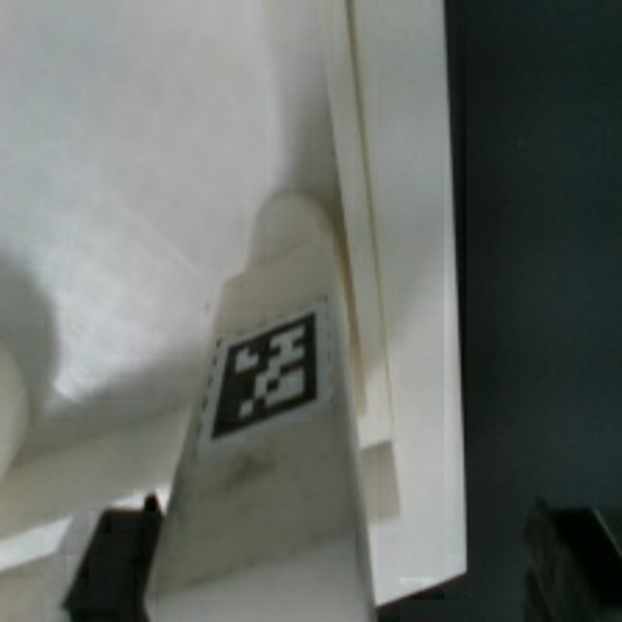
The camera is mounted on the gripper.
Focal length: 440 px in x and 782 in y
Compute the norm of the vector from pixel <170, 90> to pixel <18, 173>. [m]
0.052 m
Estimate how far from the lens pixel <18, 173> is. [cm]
14.0 cm
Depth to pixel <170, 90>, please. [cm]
13.4 cm
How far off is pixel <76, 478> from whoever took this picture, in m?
0.153 m
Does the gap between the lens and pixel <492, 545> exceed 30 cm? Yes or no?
No
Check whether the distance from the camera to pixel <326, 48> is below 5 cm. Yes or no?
No
